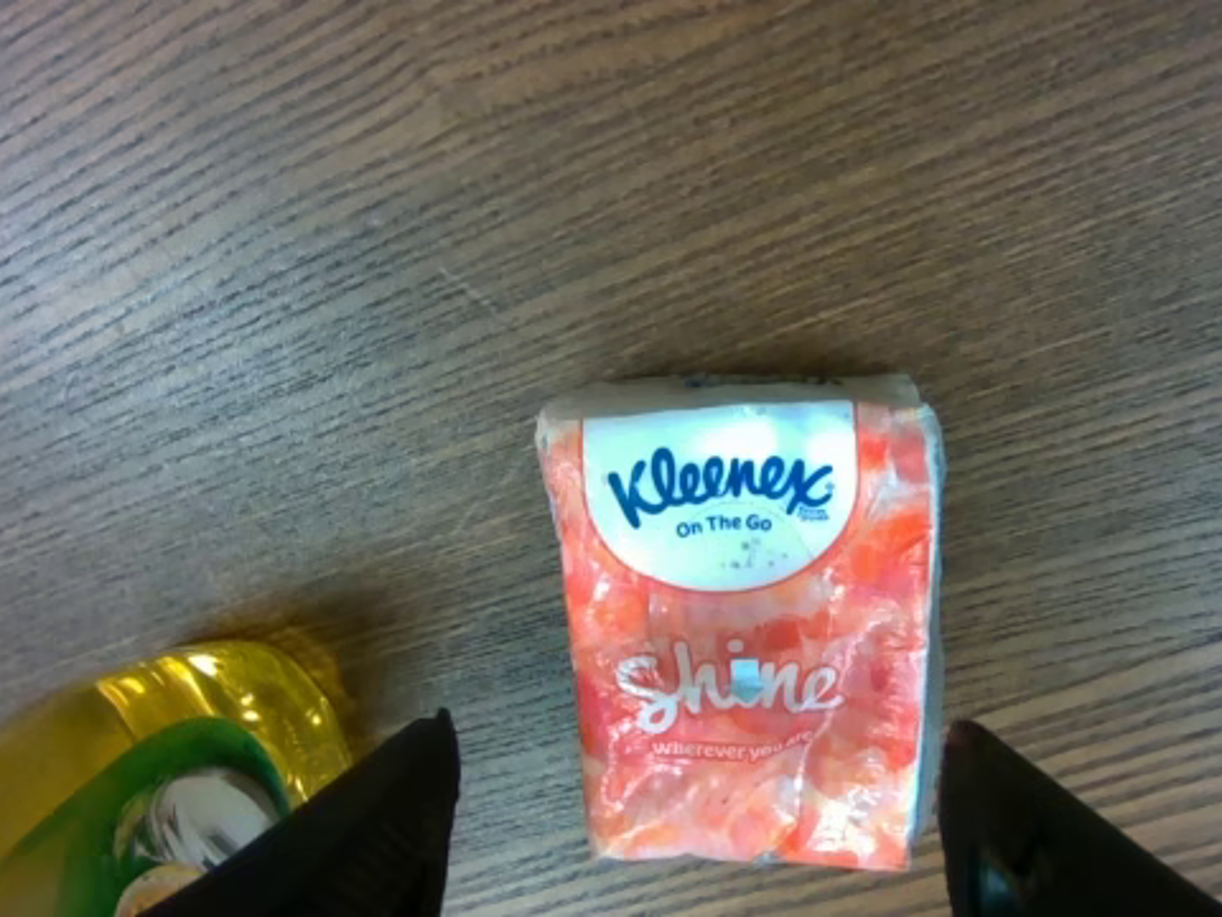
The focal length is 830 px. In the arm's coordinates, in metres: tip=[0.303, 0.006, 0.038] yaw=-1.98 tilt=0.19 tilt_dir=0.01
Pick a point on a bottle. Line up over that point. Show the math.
Bottle: at (103, 801)
Where the gripper would land: (709, 659)
Error right in the picture ≈ -0.085 m
Error up in the picture ≈ -0.020 m
Picture right, in the arm's axes = (cos(yaw), sin(yaw)) = (cos(-1.98), sin(-1.98)) = (-0.398, -0.917)
Picture up, in the arm's axes = (-sin(yaw), cos(yaw)) = (0.917, -0.398)
Move = error right × picture right + error up × picture up = -0.085 × (-0.398, -0.917) + (-0.020) × (0.917, -0.398) = (0.015, 0.086) m
Target = tip + move = (0.303, 0.006) + (0.015, 0.086) = (0.318, 0.092) m
Length of the move = √(0.015² + 0.086²) = 0.087 m
Lined up before the move (within 0.02 m)? 0.087 ≥ 0.02, so no
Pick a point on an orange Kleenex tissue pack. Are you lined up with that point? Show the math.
Orange Kleenex tissue pack: at (742, 492)
Where the gripper would land: (709, 659)
Error right in the picture ≈ 0.004 m
Error up in the picture ≈ 0.026 m
Picture right, in the arm's axes = (cos(yaw), sin(yaw)) = (cos(-1.98), sin(-1.98)) = (-0.398, -0.917)
Picture up, in the arm's axes = (-sin(yaw), cos(yaw)) = (0.917, -0.398)
Move = error right × picture right + error up × picture up = 0.004 × (-0.398, -0.917) + 0.026 × (0.917, -0.398) = (0.022, -0.014) m
Target = tip + move = (0.303, 0.006) + (0.022, -0.014) = (0.325, -0.008) m
Length of the move = √(0.022² + (-0.014)²) = 0.026 m
Lined up (within 0.02 m)? 0.026 ≥ 0.02, so no
